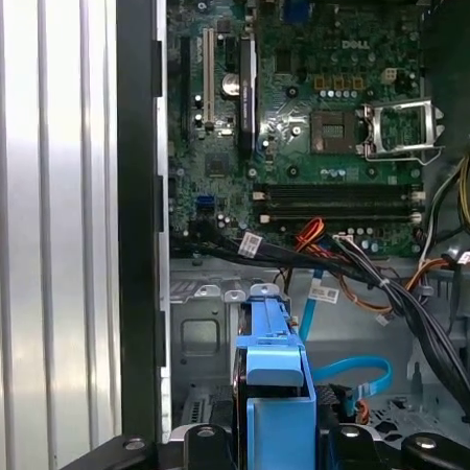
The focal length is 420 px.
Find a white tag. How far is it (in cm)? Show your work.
Position in the image: (326, 294)
Edge pixels: (310, 291), (338, 297)
Size in the image = √((338 − 310)² + (297 − 291)²) = 29 px
Real size ≈ 2.4 cm
Depth = focal length × real size ÷ size in the image = 420 × 2.4 ÷ 29 = 34.8 cm
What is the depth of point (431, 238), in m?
0.393
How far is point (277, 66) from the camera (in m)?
0.388
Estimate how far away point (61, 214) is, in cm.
39.5
